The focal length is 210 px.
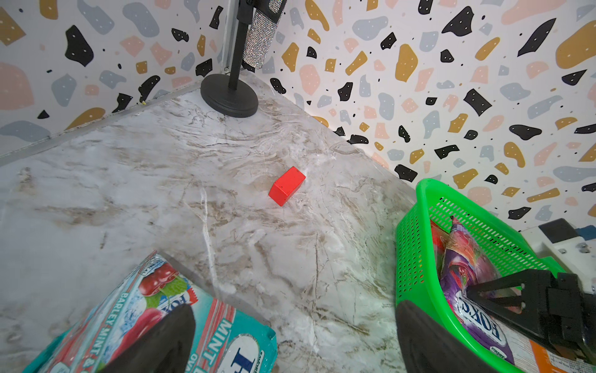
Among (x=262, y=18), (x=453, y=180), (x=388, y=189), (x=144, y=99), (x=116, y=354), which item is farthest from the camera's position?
(x=453, y=180)

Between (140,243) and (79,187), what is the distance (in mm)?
89

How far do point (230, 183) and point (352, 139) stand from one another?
0.358 metres

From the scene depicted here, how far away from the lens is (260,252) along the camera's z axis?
0.880 feet

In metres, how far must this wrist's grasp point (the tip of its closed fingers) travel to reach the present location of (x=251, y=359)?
0.130

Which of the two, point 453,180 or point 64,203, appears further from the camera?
point 453,180

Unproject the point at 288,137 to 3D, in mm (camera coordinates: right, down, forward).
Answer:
(-13, -107, 428)

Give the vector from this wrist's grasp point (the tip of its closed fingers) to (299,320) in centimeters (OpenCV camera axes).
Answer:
(0.5, 8.5, 14.5)

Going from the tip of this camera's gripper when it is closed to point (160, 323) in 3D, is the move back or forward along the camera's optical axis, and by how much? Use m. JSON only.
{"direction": "back", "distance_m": 0.017}

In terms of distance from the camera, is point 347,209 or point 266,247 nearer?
point 266,247

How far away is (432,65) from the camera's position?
40.5 centimetres

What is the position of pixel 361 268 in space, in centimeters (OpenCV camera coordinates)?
(10.1, 10.5, 31.7)

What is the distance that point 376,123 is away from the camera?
50.1cm

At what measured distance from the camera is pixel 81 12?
0.253m

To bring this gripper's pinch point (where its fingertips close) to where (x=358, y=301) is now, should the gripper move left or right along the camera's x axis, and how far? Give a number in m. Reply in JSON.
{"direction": "right", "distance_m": 0.086}

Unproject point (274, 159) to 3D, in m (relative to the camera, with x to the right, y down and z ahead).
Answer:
(-0.037, -0.058, 0.376)

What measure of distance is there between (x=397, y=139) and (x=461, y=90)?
5.50 inches

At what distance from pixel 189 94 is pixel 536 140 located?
0.664 metres

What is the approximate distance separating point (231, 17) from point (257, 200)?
16.03 inches

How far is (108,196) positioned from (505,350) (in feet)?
1.626

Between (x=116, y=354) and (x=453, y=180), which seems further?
(x=453, y=180)

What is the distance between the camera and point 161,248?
0.226m

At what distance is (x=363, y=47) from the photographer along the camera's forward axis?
0.428 m

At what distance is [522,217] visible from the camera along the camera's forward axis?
19.33 inches

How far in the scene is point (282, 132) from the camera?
428mm

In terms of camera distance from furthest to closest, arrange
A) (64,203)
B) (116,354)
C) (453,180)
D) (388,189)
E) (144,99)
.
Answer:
(453,180) → (388,189) → (144,99) → (64,203) → (116,354)

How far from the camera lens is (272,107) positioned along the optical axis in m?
0.466
